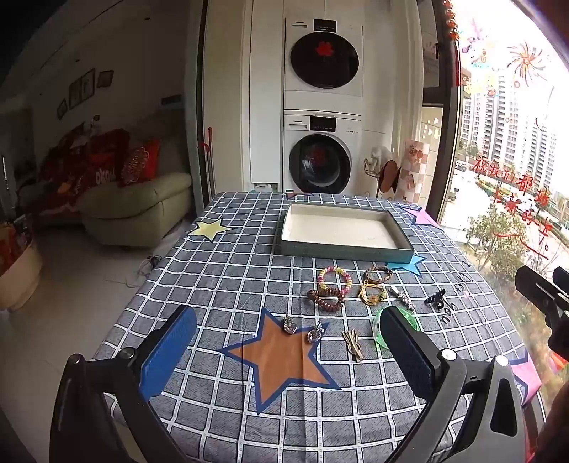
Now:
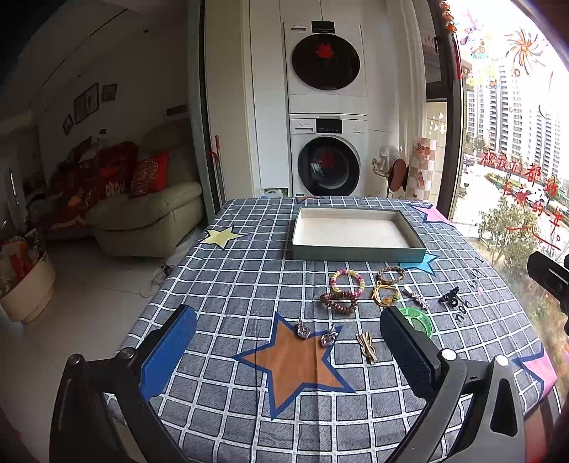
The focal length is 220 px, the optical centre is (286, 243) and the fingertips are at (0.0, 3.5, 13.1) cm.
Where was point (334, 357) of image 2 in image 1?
[320, 353]
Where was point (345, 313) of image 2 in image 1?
[332, 310]
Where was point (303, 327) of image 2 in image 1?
[290, 322]
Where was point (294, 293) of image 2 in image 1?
[281, 288]
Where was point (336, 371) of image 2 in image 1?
[322, 367]
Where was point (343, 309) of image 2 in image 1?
[330, 306]
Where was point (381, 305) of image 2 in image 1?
[367, 304]
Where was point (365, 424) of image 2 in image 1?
[350, 420]
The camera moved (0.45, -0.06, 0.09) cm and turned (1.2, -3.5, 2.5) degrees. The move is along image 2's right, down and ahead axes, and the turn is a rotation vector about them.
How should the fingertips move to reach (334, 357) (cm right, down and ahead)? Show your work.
In image 1: (320, 353)
Lens distortion: too large to triangulate
Estimated depth ~ 26.3 cm
Right of the camera ~ 6.4 cm
Down from the camera ~ 15.2 cm
From the fingertips = (right, down, depth) - fingertips = (6.4, 15.2, 26.3) - (0.0, 3.5, 13.1) = (6.4, 11.7, 13.2) cm
Would closing now pinch that exact spot? no
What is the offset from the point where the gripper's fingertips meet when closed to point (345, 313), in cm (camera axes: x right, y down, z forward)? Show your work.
In image 1: (332, 310)
Lens distortion: small
Without the rotation = (332, 310) rotated by (-1.2, 3.5, -2.5) degrees = (350, 314)
Parallax in x = 350 - 345 = 5 px, too small to triangulate
Estimated depth ~ 32.3 cm
Right of the camera ~ 9.1 cm
Down from the camera ~ 10.8 cm
From the fingertips = (right, down, depth) - fingertips = (9.1, 10.8, 32.3) - (0.0, 3.5, 13.1) = (9.1, 7.3, 19.2) cm
Would closing now pinch that exact spot? no
